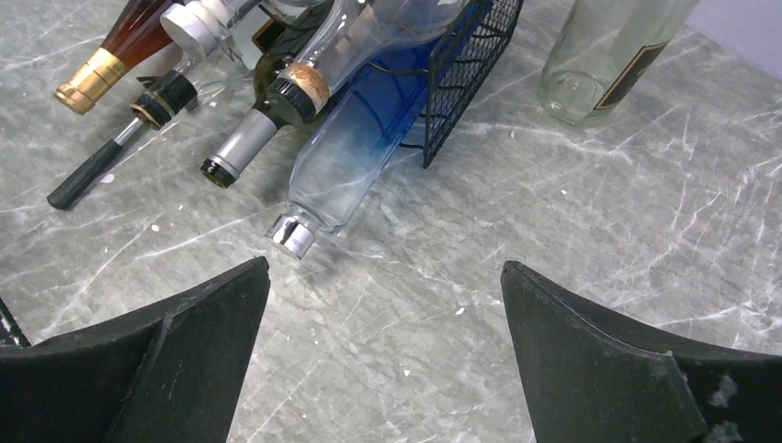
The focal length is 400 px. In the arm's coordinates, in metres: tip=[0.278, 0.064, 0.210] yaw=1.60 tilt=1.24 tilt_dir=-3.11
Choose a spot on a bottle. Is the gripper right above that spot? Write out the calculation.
Bottle: pixel (617, 32)
Going straight down, the gripper lands at: (394, 330)
Error right in the picture ~ 0.173 m
Error up in the picture ~ 0.210 m
Picture right, in the arm's axes = (cos(yaw), sin(yaw)) = (cos(1.60), sin(1.60)) = (-0.029, 1.000)
Picture up, in the arm's axes = (-sin(yaw), cos(yaw)) = (-1.000, -0.029)
Move = error right * picture right + error up * picture up = 0.173 * (-0.029, 1.000) + 0.210 * (-1.000, -0.029) = (-0.215, 0.167) m
New position = tip + move = (0.278, 0.064) + (-0.215, 0.167) = (0.063, 0.231) m
Distance to move = sqrt((-0.215)**2 + 0.167**2) = 0.272 m
Lined up (within 0.02 m)? 0.272 >= 0.02, so no
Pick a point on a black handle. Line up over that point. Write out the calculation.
Black handle: pixel (72, 188)
Going straight down, the gripper lands at: (394, 330)
Error right in the picture ~ -0.307 m
Error up in the picture ~ 0.127 m
Picture right, in the arm's axes = (cos(yaw), sin(yaw)) = (cos(1.60), sin(1.60)) = (-0.029, 1.000)
Picture up, in the arm's axes = (-sin(yaw), cos(yaw)) = (-1.000, -0.029)
Move = error right * picture right + error up * picture up = -0.307 * (-0.029, 1.000) + 0.127 * (-1.000, -0.029) = (-0.118, -0.311) m
New position = tip + move = (0.278, 0.064) + (-0.118, -0.311) = (0.160, -0.247) m
Distance to move = sqrt((-0.118)**2 + (-0.311)**2) = 0.333 m
Lined up before moving (within 0.02 m)? 0.333 >= 0.02, so no
